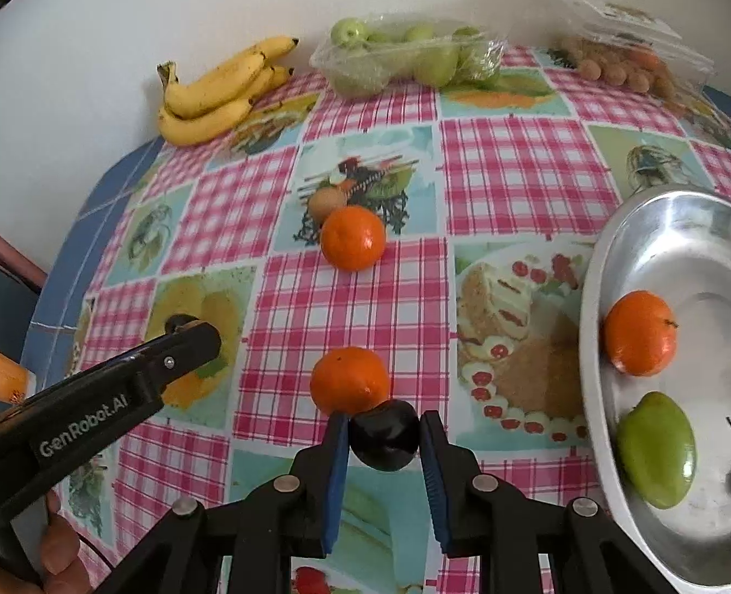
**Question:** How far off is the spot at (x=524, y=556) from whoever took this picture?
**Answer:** About 43 millimeters from the camera.

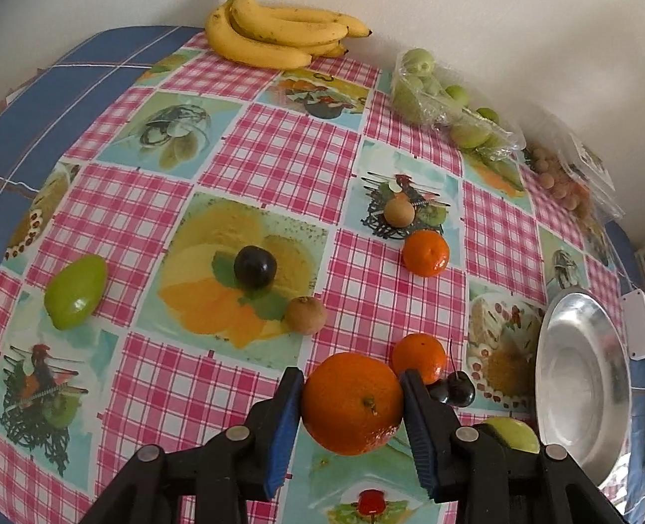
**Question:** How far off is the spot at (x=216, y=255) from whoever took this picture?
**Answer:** About 212 millimeters from the camera.

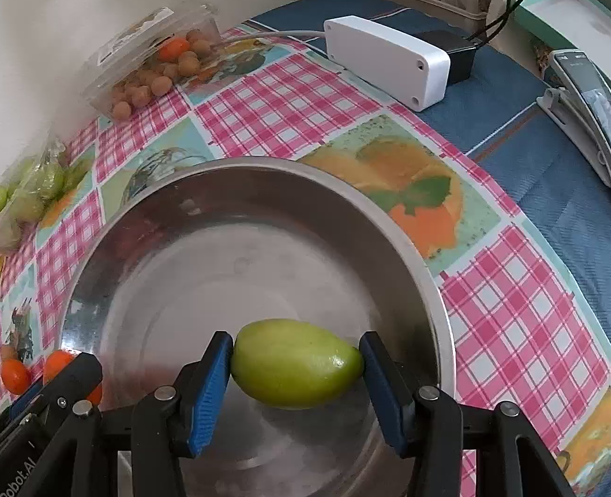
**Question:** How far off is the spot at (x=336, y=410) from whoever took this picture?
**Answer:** About 123 millimeters from the camera.

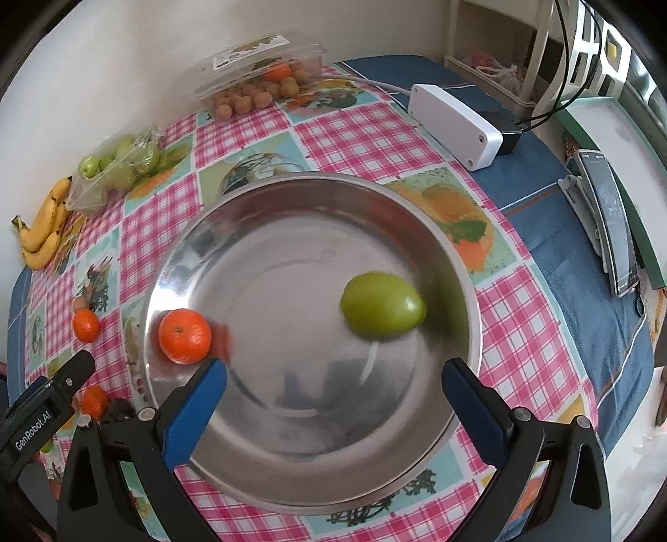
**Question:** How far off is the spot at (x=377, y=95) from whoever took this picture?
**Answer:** About 263 millimeters from the camera.

